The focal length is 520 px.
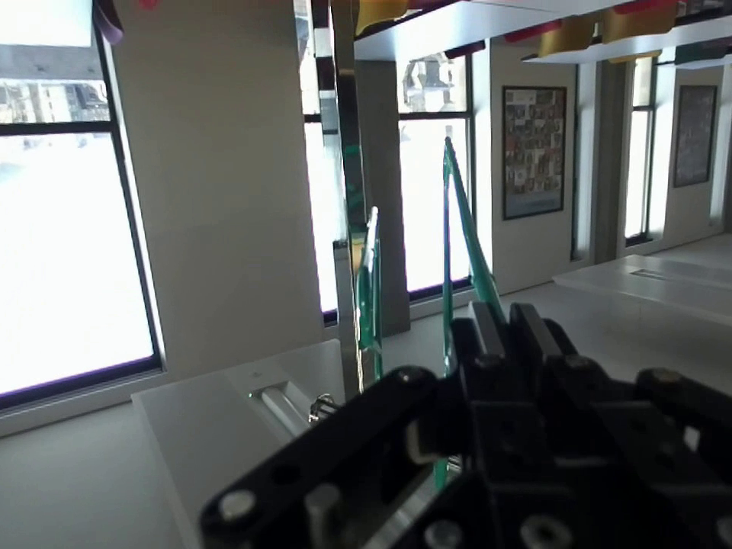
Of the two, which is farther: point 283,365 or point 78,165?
point 78,165

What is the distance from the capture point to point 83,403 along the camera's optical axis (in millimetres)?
3406

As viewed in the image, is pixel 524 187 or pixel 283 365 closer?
pixel 283 365

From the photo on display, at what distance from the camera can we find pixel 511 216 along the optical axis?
499.1cm

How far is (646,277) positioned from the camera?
12.867 feet

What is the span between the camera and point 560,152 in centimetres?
515.2

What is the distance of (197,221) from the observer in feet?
11.53

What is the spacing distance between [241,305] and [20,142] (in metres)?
1.61

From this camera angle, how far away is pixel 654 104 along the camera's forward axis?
590.7 cm

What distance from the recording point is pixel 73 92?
3286 mm

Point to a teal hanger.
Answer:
(483,278)

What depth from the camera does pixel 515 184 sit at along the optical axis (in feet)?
16.18

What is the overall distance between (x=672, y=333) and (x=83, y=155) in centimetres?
427.6

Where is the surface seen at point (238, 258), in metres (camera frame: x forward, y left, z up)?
(3.681, 0.876, 0.114)

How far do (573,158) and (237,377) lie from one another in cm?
416.2

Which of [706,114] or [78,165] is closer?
[78,165]

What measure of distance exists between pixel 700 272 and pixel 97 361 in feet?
14.55

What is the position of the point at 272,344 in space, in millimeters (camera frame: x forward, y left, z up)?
(3919, 683, -517)
